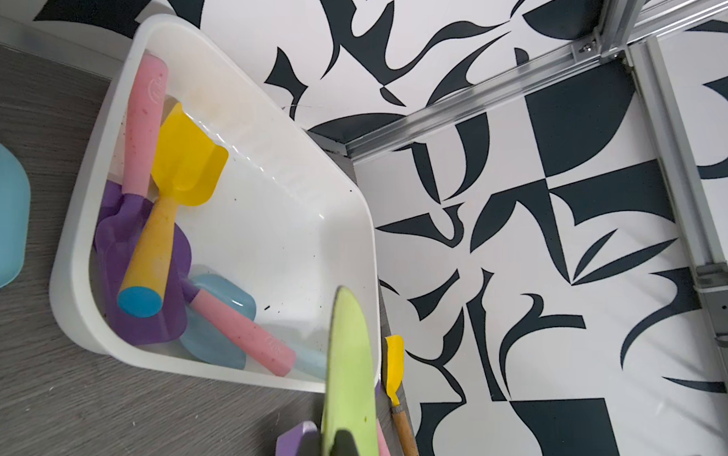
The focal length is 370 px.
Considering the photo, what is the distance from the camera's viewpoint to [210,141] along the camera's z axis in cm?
34.5

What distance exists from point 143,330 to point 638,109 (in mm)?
683

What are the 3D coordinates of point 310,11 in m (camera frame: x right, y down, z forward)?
(-0.054, -0.196, 0.362)

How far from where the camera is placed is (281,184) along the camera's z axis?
1.499 ft

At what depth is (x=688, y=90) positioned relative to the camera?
1.835 ft

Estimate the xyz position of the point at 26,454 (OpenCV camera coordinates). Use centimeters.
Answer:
(-19.0, 11.9, 18.0)

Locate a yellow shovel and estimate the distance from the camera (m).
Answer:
(188, 161), 0.314 m

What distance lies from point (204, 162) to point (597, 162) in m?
0.568

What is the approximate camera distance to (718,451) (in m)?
0.550

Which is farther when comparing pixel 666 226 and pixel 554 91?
pixel 554 91

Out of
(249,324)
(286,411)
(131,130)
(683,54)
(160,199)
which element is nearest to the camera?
(131,130)

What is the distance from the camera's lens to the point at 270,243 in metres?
0.420

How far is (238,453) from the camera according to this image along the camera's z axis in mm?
310

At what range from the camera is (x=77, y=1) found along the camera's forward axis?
0.848 feet

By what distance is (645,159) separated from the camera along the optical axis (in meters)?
0.586

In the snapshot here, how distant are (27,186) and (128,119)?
7.6 cm

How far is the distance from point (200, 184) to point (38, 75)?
0.132 m

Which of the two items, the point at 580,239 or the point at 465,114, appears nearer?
the point at 580,239

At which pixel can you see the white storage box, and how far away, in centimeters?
[67, 282], 17.4 centimeters
